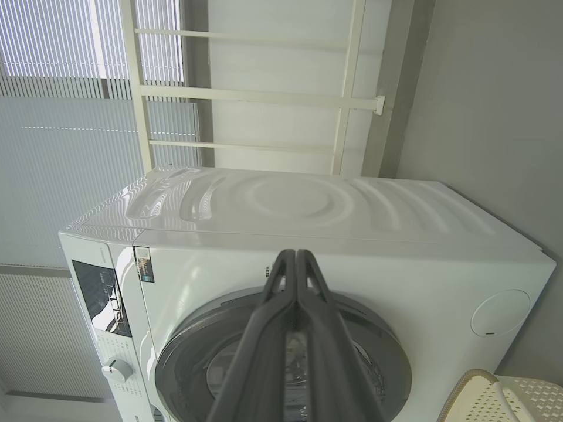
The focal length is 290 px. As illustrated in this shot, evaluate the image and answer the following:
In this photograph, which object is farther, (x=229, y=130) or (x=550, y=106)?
(x=229, y=130)

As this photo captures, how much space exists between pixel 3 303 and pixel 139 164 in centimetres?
117.3

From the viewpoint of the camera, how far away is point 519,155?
0.51m

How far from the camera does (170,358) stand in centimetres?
44.6

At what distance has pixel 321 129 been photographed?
3.730 feet

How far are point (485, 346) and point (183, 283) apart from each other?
0.52 metres

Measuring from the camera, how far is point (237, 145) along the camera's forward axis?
113.3 cm

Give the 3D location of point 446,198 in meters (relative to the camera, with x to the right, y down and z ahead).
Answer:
(0.349, -0.026, 0.594)

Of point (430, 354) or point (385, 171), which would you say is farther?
point (385, 171)

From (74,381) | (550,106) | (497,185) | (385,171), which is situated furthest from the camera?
(74,381)

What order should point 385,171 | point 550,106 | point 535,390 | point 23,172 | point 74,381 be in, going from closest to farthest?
point 535,390
point 550,106
point 385,171
point 23,172
point 74,381

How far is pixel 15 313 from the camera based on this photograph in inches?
59.65

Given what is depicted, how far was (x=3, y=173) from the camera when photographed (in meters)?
1.18

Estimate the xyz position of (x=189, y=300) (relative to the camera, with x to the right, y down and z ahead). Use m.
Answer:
(-0.146, 0.143, 0.455)

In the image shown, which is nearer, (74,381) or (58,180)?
(58,180)

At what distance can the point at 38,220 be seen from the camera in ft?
4.19

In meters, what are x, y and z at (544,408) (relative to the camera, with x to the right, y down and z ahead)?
(0.324, 0.245, 0.329)

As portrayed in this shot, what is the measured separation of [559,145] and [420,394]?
51.8cm

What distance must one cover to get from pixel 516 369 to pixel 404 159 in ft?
2.18

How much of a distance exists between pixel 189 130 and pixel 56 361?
1663mm

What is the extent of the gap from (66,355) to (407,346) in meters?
1.98

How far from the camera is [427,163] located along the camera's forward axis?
82.5 cm

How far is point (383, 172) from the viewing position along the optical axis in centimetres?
102.1
